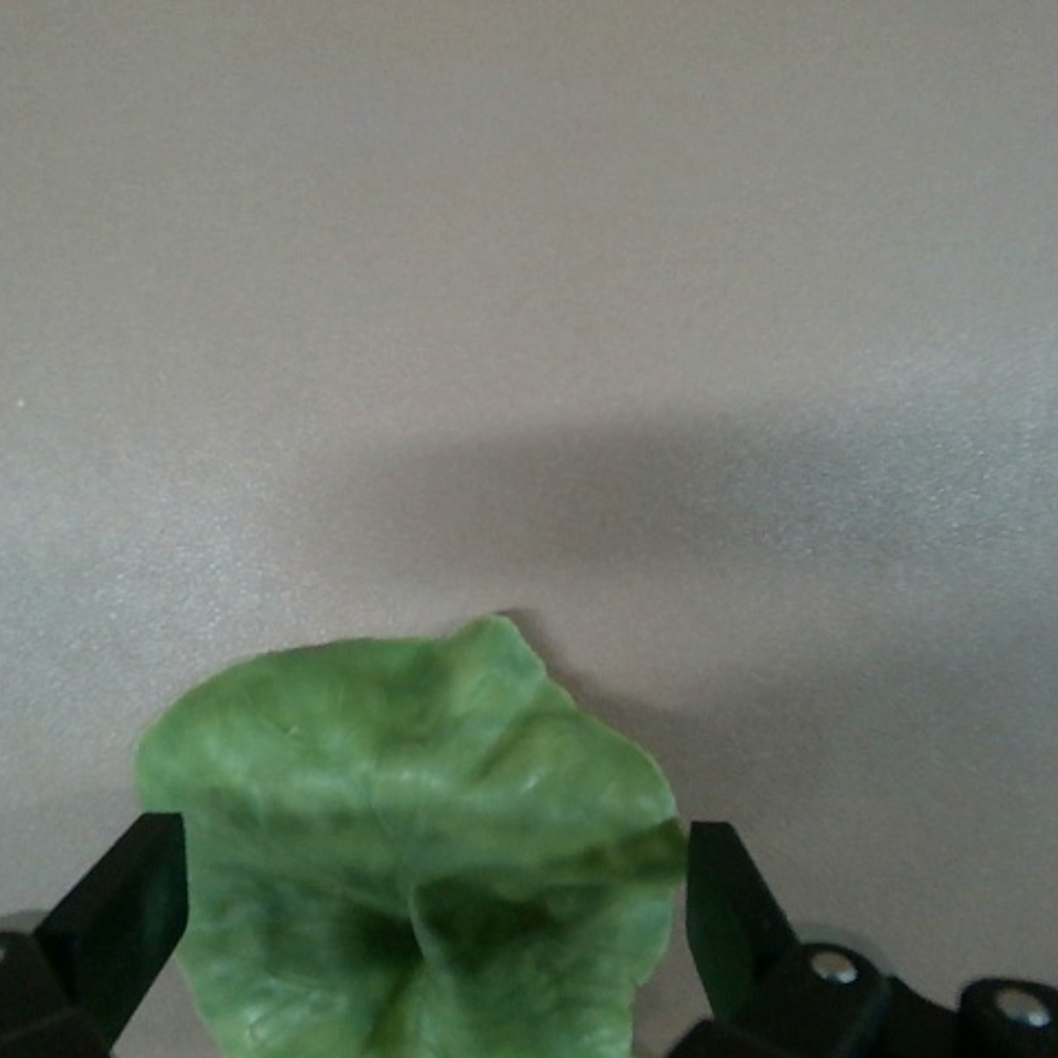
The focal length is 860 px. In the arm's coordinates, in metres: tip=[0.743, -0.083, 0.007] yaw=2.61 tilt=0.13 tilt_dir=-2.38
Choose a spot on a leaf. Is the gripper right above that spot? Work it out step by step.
Leaf: pixel (437, 860)
Going straight down, the gripper lands at: (438, 861)
Error right in the image ≈ 0.000 m
Error up in the image ≈ 0.004 m
Image right, in the arm's axes = (cos(yaw), sin(yaw)) = (cos(2.61), sin(2.61)) = (-0.862, 0.507)
Image up, in the arm's axes = (-sin(yaw), cos(yaw)) = (-0.507, -0.862)
Move = error right × image right + error up × image up = 0.000 × (-0.862, 0.507) + 0.004 × (-0.507, -0.862) = (-0.002, -0.003) m
Goal = tip + move = (0.743, -0.083) + (-0.002, -0.003) = (0.741, -0.086) m
Distance to move = √((-0.002)² + (-0.003)²) = 0.004 m
Lined up (within 0.02 m)? 0.004 < 0.02, so yes
